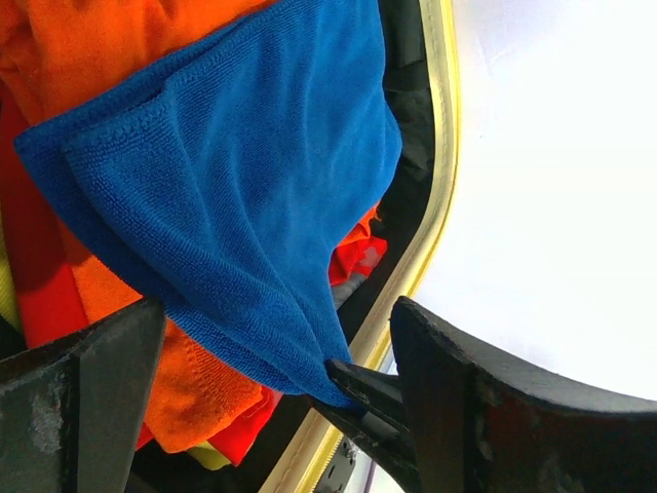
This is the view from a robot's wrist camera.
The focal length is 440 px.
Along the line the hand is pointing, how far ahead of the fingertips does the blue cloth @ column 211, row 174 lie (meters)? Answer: Close to 0.057 m.
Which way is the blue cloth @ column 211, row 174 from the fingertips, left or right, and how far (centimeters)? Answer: Just about 2.7 cm left.
